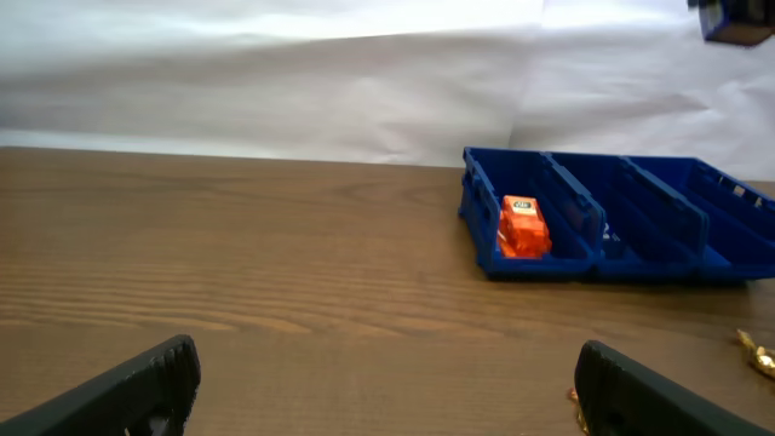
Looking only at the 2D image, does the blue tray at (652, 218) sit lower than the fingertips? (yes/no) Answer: No
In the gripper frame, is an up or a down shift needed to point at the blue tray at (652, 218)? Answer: down
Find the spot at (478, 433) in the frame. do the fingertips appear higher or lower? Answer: Higher
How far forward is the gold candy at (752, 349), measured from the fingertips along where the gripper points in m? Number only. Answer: 0.19
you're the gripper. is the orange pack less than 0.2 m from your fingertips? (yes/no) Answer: No
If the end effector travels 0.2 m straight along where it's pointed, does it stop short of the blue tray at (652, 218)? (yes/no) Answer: Yes
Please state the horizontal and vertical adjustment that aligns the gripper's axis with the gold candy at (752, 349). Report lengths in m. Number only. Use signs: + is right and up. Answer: 0.30, -0.16
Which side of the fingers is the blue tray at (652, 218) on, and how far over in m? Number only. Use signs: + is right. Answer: 0.28
